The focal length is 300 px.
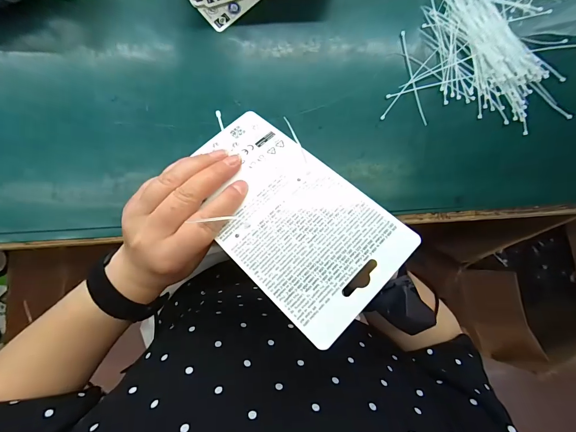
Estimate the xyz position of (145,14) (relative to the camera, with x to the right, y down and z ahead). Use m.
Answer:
(-0.162, -0.229, 0.336)

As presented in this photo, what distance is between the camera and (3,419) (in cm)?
22.7

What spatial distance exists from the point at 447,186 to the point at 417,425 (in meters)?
0.27

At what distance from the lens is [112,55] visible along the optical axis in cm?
32.5

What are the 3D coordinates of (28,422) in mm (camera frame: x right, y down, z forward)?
(-199, 159, 227)

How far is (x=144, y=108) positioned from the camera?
32.9cm

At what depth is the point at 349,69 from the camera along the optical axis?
35.5cm

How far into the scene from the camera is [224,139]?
9.87 inches

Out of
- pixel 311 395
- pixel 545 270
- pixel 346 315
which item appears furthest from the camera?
pixel 545 270

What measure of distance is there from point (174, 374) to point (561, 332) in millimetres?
1288

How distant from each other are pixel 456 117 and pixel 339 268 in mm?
299

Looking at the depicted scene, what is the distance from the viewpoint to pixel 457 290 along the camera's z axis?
3.003 feet

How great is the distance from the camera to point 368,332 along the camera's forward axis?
309mm

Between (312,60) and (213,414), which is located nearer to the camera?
(213,414)

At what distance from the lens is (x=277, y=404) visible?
0.21 meters

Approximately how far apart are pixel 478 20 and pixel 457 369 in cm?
40.5

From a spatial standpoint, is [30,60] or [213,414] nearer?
[213,414]

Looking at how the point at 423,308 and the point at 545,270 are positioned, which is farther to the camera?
the point at 545,270

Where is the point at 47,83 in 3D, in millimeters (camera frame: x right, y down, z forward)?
(-258, -142, 317)

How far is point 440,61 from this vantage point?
1.204 ft

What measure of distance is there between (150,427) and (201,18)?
0.39 m

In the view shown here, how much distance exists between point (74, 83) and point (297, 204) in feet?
0.96

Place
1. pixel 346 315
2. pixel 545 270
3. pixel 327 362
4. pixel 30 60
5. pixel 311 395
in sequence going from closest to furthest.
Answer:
pixel 346 315
pixel 311 395
pixel 327 362
pixel 30 60
pixel 545 270
